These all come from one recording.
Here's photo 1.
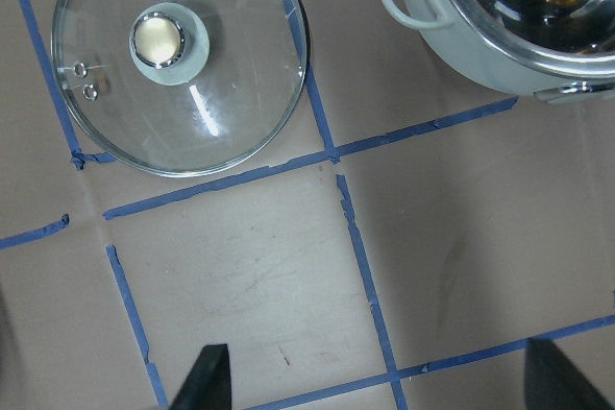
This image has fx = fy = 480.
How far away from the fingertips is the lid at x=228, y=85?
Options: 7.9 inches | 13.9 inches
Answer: 13.9 inches
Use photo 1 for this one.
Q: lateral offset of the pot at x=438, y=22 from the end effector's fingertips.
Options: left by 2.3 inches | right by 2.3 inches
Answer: right by 2.3 inches
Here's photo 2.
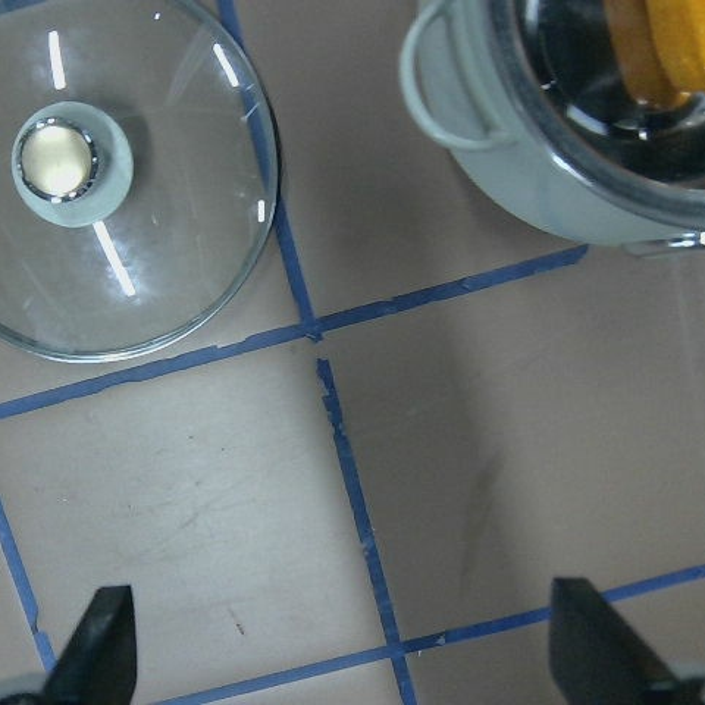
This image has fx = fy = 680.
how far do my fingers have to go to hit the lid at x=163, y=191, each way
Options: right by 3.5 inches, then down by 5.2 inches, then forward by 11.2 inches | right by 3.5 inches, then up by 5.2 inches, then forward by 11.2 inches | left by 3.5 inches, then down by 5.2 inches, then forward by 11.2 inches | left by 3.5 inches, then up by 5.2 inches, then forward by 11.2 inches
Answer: left by 3.5 inches, then up by 5.2 inches, then forward by 11.2 inches
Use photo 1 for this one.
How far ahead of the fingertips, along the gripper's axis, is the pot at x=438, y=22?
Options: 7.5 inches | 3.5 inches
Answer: 7.5 inches
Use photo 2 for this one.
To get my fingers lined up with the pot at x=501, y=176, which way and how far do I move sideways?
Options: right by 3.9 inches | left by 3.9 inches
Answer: right by 3.9 inches
